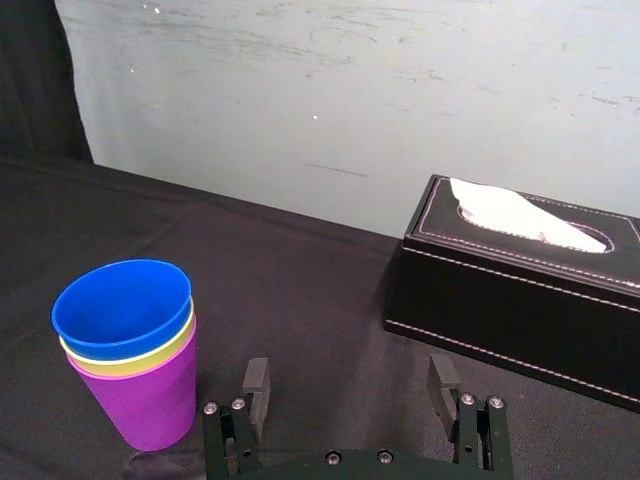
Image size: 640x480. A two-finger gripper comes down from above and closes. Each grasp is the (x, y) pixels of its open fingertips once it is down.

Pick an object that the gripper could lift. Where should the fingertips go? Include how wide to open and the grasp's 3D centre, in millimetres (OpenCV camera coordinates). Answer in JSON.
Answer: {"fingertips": [[42, 367], [213, 312]], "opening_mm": 86, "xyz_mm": [-101, 49, 211]}

